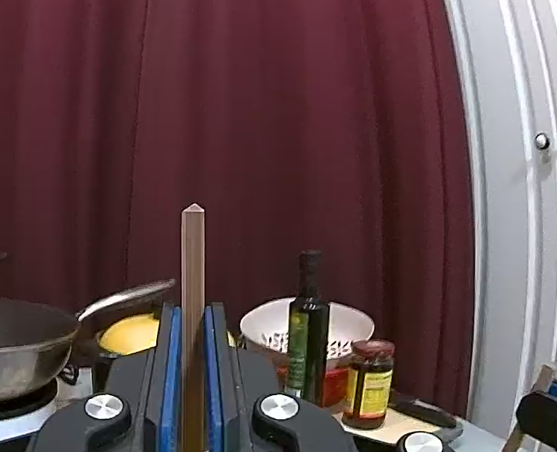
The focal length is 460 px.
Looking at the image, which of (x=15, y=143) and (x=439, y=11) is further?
(x=439, y=11)

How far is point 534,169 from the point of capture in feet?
3.093

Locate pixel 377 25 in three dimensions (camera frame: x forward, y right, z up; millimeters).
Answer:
(1033, 256, 478)

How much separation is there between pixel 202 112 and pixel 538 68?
2.568 ft

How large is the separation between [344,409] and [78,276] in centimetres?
58.9

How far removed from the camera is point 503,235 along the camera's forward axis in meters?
1.037

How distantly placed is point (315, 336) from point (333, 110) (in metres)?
0.575

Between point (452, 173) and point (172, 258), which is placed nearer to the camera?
point (172, 258)

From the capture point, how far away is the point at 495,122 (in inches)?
41.40

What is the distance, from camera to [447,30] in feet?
3.365

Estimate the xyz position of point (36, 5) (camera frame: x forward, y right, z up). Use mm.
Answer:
(777, -484, 460)

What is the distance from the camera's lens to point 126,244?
0.891 metres

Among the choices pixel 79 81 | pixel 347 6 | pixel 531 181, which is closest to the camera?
pixel 79 81

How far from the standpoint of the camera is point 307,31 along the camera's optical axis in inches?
39.37

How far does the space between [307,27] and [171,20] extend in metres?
0.316

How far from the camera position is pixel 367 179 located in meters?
1.060

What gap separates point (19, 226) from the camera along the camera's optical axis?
2.629 feet

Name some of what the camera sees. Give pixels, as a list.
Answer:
- upright wooden chopstick (191, 275)
